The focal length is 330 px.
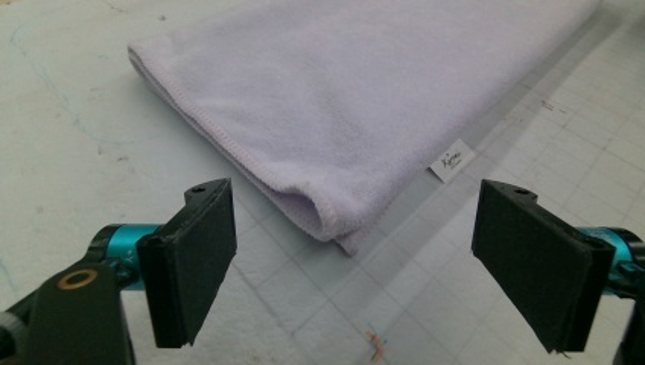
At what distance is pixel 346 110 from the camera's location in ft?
0.591

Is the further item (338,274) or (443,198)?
(443,198)

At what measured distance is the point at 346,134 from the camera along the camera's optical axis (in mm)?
170

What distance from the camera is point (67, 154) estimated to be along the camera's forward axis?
6.68 inches

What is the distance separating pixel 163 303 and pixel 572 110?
0.255 meters

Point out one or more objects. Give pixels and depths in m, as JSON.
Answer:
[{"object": "towel", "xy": [358, 98], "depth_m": 0.186}, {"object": "small white label", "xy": [452, 160], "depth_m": 0.179}]

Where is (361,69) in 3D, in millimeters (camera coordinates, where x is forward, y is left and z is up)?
(202, -25, 69)

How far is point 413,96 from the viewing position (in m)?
0.189

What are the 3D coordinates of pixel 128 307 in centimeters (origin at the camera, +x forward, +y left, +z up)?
(12.6, 7.4, -4.9)

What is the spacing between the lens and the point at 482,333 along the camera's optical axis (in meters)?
0.126

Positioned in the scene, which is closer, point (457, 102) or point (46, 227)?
point (46, 227)

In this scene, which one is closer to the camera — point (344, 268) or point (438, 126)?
point (344, 268)

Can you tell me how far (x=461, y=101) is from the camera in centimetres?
18.6

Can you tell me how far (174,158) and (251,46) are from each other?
91 millimetres

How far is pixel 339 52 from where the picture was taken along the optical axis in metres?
0.211

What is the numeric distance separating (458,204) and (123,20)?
0.888ft

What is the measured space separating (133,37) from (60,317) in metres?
0.243

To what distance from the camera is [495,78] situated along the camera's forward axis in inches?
7.94
